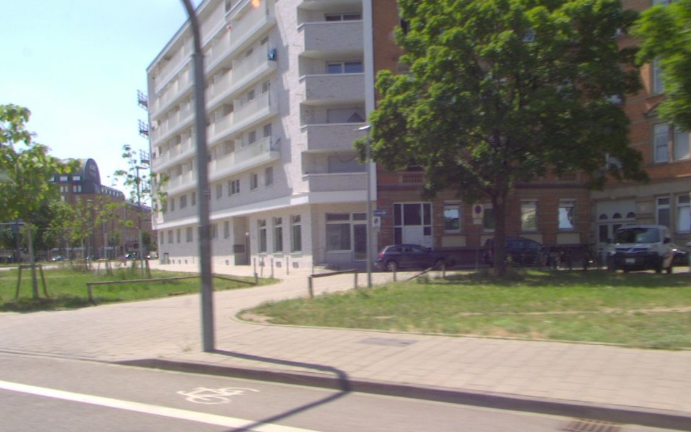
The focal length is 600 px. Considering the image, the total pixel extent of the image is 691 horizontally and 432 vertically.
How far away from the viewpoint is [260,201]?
4209 cm

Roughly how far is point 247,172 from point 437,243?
624 inches

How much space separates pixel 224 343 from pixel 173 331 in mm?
2038

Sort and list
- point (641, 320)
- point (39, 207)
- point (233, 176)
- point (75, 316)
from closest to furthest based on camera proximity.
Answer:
point (641, 320) < point (75, 316) < point (39, 207) < point (233, 176)

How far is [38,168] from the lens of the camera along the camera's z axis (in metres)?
18.9

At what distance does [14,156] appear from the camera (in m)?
18.1

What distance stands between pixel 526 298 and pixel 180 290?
12.3m

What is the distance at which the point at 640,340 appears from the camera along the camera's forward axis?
8.30 metres

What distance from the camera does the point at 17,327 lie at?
1284 centimetres

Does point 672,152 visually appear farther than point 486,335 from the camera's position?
Yes

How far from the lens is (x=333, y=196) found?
35.2 meters

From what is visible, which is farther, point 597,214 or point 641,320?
point 597,214

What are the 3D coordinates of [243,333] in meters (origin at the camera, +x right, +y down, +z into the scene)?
(-1.76, 1.97, 10.38)

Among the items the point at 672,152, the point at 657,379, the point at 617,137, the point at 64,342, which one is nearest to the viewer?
the point at 657,379

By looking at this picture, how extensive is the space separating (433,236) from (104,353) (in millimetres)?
27337

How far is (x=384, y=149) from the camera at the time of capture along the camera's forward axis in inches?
827

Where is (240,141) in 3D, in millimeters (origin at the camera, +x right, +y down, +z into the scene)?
(-7602, -5176, 44655)

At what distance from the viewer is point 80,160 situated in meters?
20.3

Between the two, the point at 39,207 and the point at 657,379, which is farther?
the point at 39,207

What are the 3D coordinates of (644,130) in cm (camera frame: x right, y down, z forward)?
(1683, -458, 3337)

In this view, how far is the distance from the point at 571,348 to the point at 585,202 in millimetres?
30783

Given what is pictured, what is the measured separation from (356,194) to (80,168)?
1752 cm

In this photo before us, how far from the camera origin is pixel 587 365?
6937mm
